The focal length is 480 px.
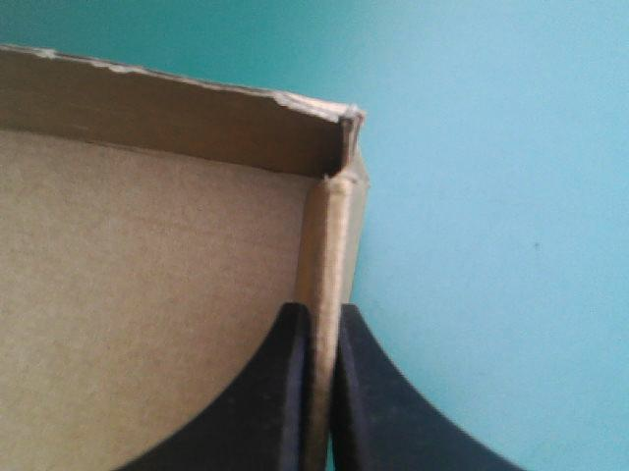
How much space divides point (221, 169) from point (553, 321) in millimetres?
152

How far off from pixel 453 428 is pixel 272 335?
0.042 meters

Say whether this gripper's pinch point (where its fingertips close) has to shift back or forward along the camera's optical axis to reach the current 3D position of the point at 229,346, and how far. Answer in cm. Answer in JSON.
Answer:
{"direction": "forward", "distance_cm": 6.1}

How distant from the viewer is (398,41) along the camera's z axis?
242 mm

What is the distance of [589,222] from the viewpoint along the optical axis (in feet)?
0.712

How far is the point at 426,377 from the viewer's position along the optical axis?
0.671 feet

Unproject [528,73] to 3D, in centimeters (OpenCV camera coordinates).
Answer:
(10.3, -6.7, 23.6)

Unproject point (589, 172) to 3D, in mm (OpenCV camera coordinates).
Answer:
(125, -18, 222)

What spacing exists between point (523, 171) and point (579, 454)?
120 mm

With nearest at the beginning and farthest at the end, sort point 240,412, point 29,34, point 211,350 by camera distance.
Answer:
point 240,412, point 211,350, point 29,34

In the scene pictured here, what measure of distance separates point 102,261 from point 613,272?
212 mm

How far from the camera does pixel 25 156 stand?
0.646ft

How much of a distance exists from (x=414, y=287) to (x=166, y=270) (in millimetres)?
105

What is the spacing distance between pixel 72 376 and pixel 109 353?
0.016 meters

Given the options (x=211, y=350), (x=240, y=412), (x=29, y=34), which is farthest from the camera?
(x=29, y=34)

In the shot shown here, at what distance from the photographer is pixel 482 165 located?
225 mm

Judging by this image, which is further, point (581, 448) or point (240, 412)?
point (581, 448)

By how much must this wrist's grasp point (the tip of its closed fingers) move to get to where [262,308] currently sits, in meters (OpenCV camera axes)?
(-0.021, 0.004, 0.062)

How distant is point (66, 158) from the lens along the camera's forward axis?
19.4cm

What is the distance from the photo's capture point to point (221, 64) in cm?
24.4

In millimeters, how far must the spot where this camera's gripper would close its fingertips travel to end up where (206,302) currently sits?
76

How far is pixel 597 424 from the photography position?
0.647 feet

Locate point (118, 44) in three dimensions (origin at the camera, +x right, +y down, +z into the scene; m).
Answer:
(-0.099, -0.086, 0.249)

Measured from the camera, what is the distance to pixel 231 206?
0.187 meters

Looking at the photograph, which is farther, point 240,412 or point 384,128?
point 384,128

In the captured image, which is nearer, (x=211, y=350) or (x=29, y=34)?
(x=211, y=350)

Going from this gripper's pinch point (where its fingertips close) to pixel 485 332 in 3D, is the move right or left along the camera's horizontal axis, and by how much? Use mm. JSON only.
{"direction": "right", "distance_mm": 72}
